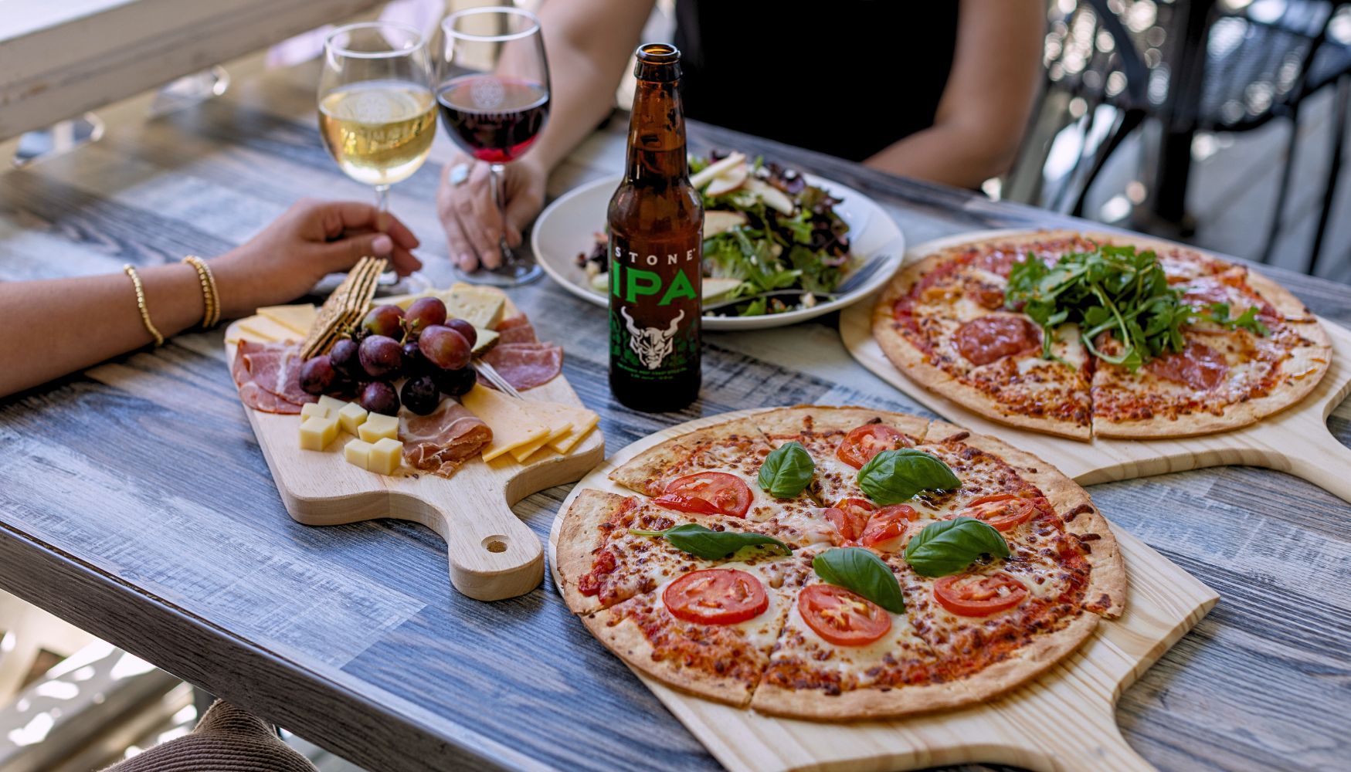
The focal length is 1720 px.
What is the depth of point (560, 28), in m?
1.496
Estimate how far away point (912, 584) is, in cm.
91.8
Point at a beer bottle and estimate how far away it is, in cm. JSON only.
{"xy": [654, 248], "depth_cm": 100.5}
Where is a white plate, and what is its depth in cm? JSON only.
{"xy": [591, 218], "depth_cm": 128.9}
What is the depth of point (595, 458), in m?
1.024
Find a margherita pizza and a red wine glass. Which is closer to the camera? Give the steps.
Margherita pizza: at (840, 563), depth ≈ 90.6 cm
Red wine glass: at (493, 101), depth ≈ 117.5 cm
Compare the depths: 90.6 < 117.5
Closer: margherita pizza
